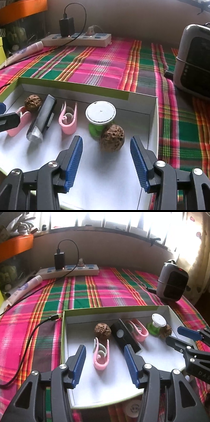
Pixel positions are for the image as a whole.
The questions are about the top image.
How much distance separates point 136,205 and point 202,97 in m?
0.22

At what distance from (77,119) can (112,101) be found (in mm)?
54

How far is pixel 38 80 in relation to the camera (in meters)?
0.19

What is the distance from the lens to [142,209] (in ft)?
0.31

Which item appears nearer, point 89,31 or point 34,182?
point 34,182

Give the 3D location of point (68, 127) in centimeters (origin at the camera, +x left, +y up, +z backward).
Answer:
(4.4, -2.7, -15.1)

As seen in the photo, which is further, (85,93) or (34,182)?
(85,93)

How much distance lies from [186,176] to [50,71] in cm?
30.3

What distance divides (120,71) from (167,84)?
0.10 m

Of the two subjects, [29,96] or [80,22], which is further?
[80,22]

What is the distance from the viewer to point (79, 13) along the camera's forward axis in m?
0.45

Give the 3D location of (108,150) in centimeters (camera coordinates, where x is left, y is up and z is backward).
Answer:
(-0.3, -4.8, -13.3)

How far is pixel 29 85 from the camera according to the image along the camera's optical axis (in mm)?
209

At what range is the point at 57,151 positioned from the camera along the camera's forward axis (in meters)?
0.14

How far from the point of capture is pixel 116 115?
0.18 metres

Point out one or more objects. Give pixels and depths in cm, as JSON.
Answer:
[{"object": "brown wrinkled walnut", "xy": [112, 137], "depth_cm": 12.9}]

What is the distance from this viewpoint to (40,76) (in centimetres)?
25.9

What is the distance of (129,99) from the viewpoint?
0.567 feet
